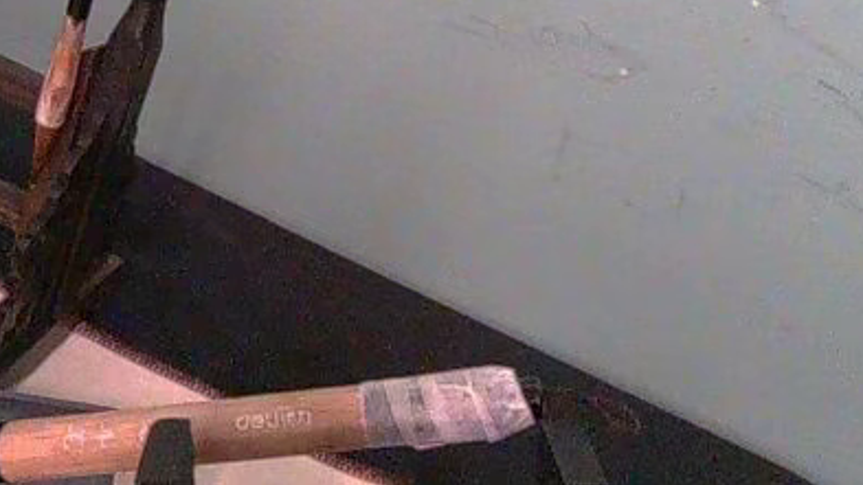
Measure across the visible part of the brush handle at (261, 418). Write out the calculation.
Actual size ≈ 1.3 cm
Opposite edges: (259, 395), (266, 458)
Size in pixels = √((266 − 259)² + (458 − 395)²) = 63 px
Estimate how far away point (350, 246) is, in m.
0.488
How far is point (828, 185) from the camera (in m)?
0.409
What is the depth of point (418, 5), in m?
0.432
